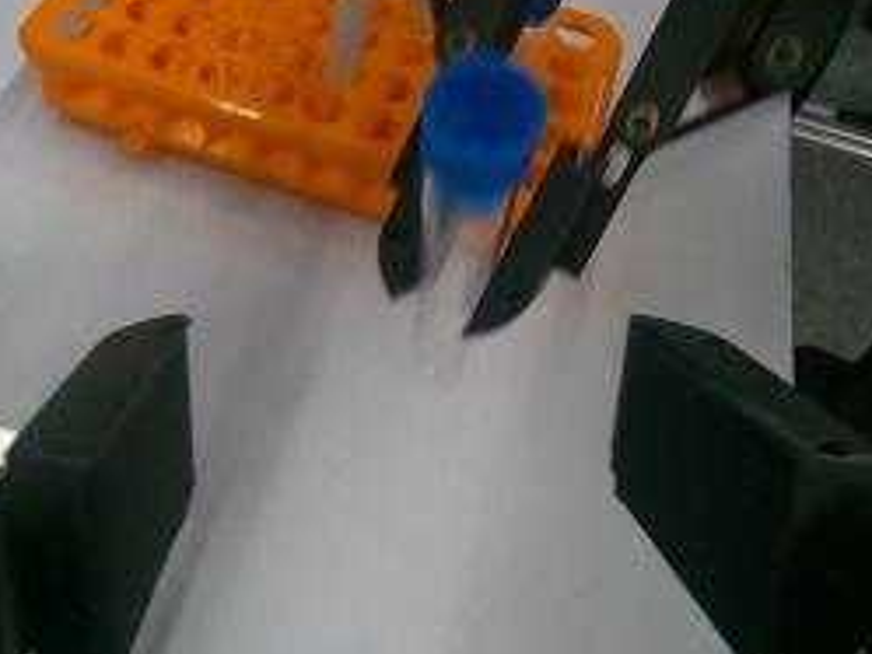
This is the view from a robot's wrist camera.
**Question:** will need to grip the blue cap at (x=481, y=99), how wide is it
**Answer:** 1.6 centimetres

**Question:** Tell me how far into the scene the blue cap at (x=481, y=99) sits, measured from the camera.
**Answer:** 10.3 centimetres

**Question:** Along the viewing direction, how far away is the orange rack?
**Answer:** 31.8 centimetres

